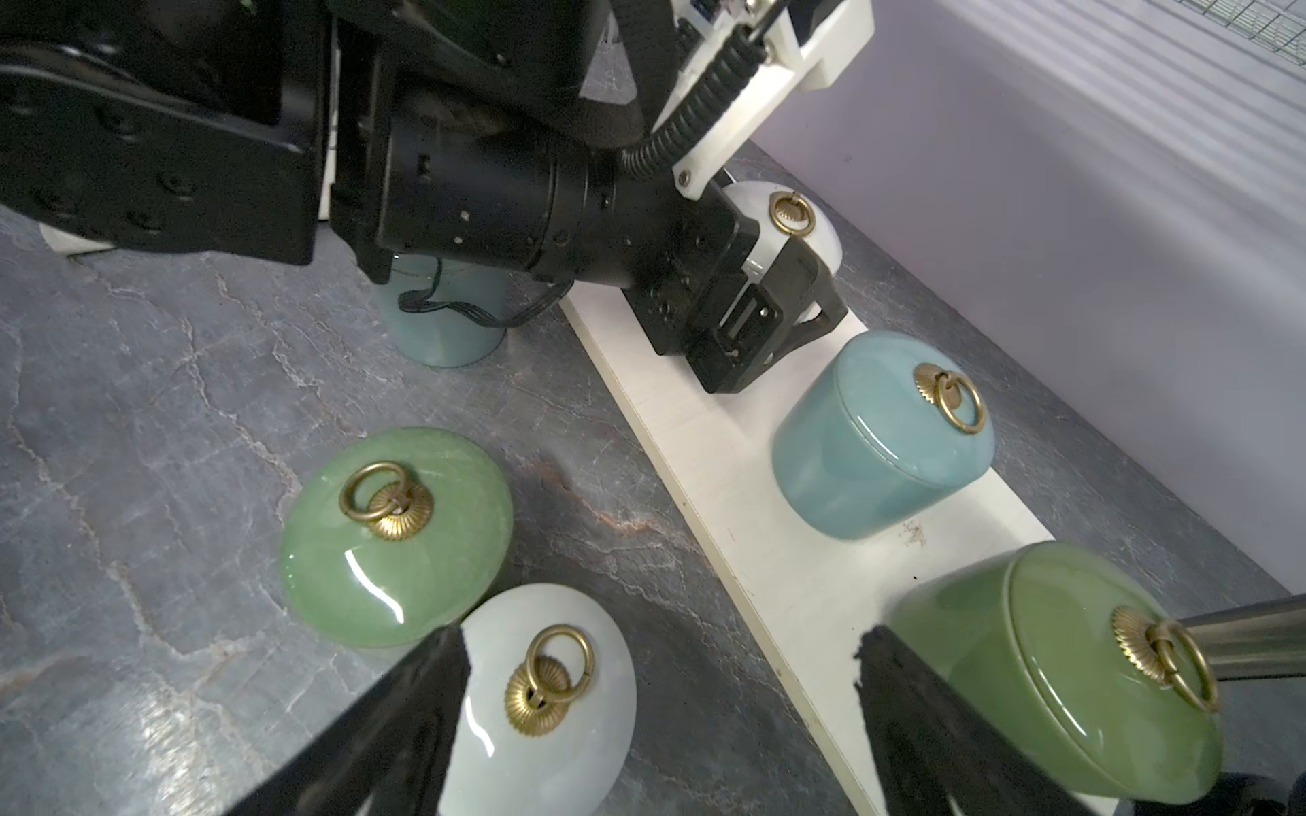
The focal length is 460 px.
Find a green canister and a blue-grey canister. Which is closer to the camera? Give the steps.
Green canister: at (1041, 630), depth: about 15.7 cm
Blue-grey canister: at (881, 443), depth: about 18.5 cm
Depths: 15.7 < 18.5
Answer: green canister
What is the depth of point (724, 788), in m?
0.228
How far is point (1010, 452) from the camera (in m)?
0.410
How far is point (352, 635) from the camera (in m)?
0.154
